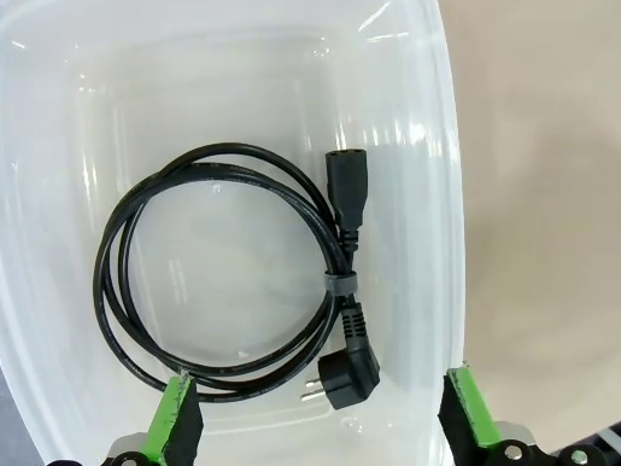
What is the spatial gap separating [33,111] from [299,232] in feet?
0.57

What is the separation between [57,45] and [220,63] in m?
0.10

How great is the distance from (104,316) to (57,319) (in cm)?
3.8

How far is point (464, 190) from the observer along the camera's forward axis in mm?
298

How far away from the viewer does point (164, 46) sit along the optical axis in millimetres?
233

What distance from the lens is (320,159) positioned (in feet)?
0.88

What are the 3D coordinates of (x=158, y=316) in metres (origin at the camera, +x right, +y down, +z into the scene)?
(-0.100, 0.054, 0.272)

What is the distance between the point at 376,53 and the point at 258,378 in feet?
0.69

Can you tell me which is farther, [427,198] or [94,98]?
[94,98]

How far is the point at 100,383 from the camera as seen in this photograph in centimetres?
25.0

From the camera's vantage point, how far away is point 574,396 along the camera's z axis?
361 mm

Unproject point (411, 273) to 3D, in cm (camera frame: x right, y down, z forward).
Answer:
(5.0, 2.0, 20.9)

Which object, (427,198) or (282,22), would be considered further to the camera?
(282,22)

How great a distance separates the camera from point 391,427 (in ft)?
1.09

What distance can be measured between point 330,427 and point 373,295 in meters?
0.12

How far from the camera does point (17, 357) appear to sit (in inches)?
6.64

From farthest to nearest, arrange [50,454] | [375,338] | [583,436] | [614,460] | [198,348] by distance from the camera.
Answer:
1. [614,460]
2. [583,436]
3. [375,338]
4. [198,348]
5. [50,454]

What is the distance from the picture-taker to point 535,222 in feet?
1.02

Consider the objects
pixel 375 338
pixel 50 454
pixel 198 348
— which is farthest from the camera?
pixel 375 338

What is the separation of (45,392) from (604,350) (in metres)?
0.46

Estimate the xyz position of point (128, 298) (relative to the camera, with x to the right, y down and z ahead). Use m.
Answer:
(-0.115, 0.040, 0.257)

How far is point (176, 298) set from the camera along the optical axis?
0.27m

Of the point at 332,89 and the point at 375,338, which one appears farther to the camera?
the point at 375,338
